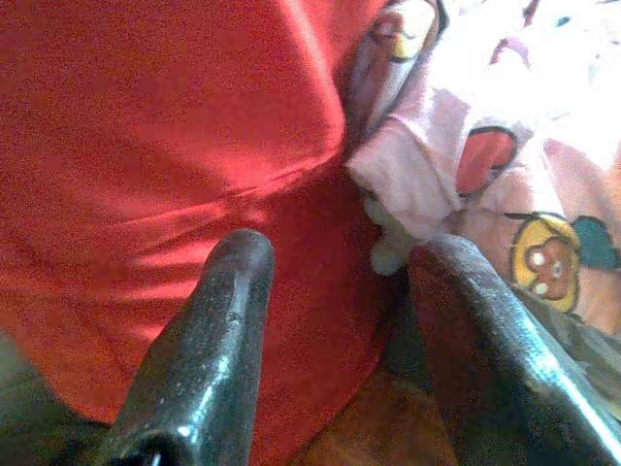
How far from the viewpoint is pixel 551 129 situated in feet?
1.03

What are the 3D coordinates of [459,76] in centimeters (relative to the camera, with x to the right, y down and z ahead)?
(10.7, -11.3, 27.9)

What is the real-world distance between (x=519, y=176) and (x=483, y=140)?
0.146 ft

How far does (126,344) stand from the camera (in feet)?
0.76

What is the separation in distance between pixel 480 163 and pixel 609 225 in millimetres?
101

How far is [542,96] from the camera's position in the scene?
30.9 cm

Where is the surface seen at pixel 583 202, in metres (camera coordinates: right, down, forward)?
(0.207, -0.022, 0.291)

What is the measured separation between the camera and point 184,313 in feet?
0.22

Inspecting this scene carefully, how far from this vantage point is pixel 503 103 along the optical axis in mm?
291

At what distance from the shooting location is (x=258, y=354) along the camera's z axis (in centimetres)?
7.5

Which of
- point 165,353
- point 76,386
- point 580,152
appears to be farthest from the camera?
point 580,152

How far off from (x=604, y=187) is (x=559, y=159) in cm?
3.8

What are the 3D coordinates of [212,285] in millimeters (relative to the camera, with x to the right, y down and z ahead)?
(-18, 10, 71)

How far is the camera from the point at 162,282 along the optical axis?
21.2 cm

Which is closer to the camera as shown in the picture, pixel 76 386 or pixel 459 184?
pixel 76 386

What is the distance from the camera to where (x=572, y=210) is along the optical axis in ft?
0.96

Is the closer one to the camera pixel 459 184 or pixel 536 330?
pixel 536 330

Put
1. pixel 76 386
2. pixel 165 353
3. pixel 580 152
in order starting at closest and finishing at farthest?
pixel 165 353, pixel 76 386, pixel 580 152

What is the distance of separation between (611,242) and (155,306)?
31.7 cm

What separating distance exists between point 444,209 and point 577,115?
13.5cm

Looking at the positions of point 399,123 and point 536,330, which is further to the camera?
point 399,123

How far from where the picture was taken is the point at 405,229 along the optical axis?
366 mm

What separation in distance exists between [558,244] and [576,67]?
17.7cm
